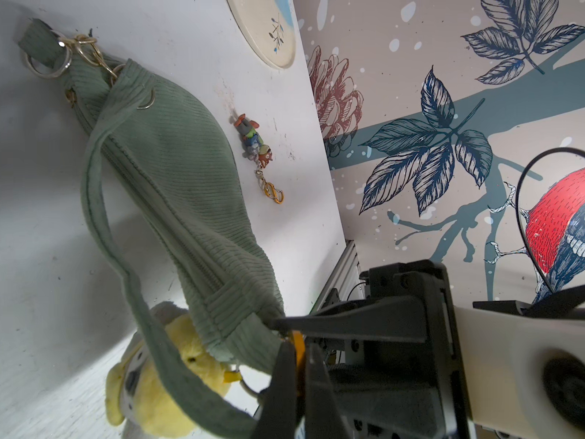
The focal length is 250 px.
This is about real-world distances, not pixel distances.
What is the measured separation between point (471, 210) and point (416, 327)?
62.1 cm

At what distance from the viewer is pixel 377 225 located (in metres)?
0.731

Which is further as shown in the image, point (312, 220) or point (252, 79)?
point (312, 220)

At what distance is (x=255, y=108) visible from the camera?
401 millimetres

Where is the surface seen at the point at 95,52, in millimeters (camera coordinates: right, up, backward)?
(-151, 121, -193)

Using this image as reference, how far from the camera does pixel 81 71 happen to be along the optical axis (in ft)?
0.608

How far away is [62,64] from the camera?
0.181 metres

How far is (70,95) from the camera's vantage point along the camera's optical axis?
188mm

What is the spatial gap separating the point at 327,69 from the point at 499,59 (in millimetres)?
377

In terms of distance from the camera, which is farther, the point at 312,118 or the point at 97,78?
the point at 312,118

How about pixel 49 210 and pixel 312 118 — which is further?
pixel 312 118

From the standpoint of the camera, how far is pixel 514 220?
569 mm

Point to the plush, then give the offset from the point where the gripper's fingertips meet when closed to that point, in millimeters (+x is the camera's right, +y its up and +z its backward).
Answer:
(154, 399), offset (-73, -36, -32)

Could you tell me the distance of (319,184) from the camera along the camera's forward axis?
589 mm

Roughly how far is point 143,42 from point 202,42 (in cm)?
8.9

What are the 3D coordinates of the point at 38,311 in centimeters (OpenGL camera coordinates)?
(-16.8, -5.7, -17.1)

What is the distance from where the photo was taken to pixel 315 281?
20.71 inches

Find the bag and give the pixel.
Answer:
(182,171)

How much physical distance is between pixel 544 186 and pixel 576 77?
20.3cm
